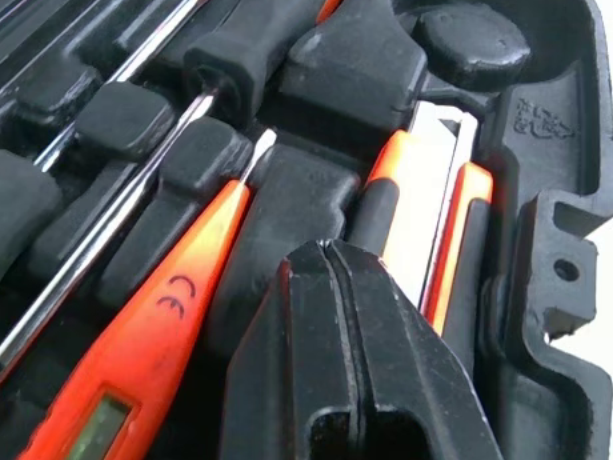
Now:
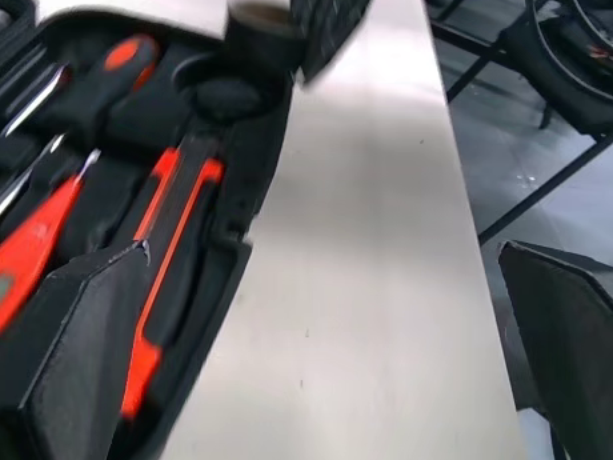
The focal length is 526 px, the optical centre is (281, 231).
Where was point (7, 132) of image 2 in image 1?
[121, 79]
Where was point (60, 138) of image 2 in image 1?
[209, 98]
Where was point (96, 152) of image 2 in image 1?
[272, 131]
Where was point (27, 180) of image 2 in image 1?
[154, 176]
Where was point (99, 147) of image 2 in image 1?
[274, 115]
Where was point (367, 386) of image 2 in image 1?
out of view
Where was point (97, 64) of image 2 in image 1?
out of view
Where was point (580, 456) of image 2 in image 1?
on the gripper
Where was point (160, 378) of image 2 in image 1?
out of view
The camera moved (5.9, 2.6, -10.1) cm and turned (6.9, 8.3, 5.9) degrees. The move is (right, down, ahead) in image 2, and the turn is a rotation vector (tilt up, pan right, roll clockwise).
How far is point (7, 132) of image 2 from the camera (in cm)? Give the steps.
In image 1: (121, 79)
Lens distortion: small
With the camera's turn undone = (121, 79) rotated by (-6.9, -8.3, -5.9) degrees = (26, 160)
Shift in y = 160 - 132 = 28 px
Pixels from centre = 160 - 231 = -71 px
Depth = (focal length * move down - pixels from centre * move ahead) / shift = (526 * 2.6 - (-71) * (-10.1)) / 28 = (1367.6 - 717.1) / 28 = 650.5 / 28 = 23.2 cm
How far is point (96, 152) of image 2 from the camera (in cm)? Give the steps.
In image 1: (272, 131)
Lens distortion: small
With the camera's turn undone = (272, 131) rotated by (-6.9, -8.3, -5.9) degrees = (189, 200)
Shift in x = 189 - 96 = 93 px
Pixels from centre = 189 - 281 = -92 px
Depth = (focal length * move right - pixels from centre * move ahead) / shift = (526 * 5.9 - (-92) * (-10.1)) / 93 = (3103.4 - 929.2) / 93 = 2174.2 / 93 = 23.4 cm
